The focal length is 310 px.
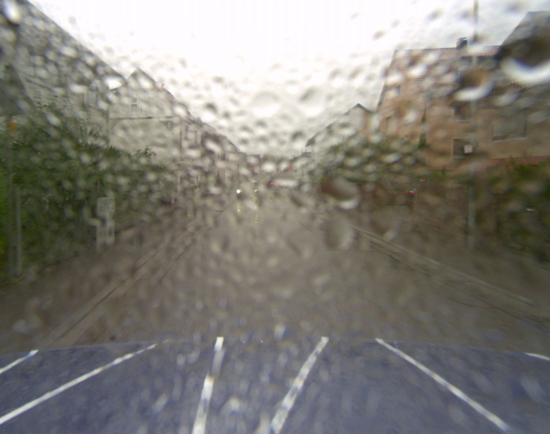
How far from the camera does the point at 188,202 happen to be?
1551cm

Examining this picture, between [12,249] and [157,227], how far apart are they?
610cm

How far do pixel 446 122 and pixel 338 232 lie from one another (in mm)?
19735

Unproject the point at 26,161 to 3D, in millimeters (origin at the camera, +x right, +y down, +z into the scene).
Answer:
(-4399, -937, 4715)

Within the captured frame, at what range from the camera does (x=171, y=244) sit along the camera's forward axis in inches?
307

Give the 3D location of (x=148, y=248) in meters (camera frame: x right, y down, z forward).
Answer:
(-3.10, 0.78, 7.17)

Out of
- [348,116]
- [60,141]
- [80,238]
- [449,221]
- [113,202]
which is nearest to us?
[60,141]

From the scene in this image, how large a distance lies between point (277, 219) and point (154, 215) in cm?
494

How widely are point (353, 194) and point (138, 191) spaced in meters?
10.0

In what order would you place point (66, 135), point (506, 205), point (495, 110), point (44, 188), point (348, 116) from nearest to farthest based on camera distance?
point (44, 188) → point (66, 135) → point (506, 205) → point (495, 110) → point (348, 116)

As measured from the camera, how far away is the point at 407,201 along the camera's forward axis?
48.9 feet

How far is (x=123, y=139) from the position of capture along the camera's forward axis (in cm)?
2300

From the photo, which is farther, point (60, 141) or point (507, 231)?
point (507, 231)

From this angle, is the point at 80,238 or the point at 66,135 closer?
the point at 66,135

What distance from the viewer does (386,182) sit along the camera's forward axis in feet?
57.7

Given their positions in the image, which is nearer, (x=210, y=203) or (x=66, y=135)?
(x=66, y=135)

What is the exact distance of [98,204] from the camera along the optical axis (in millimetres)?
6268

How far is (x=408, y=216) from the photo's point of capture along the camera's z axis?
14379 millimetres

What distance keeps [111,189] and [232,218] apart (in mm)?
6434

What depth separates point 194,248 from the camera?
7655mm

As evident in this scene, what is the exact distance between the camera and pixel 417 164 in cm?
2180

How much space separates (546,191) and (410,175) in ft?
37.4

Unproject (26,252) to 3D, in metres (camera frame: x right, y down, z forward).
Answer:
(-4.35, 0.64, 4.81)
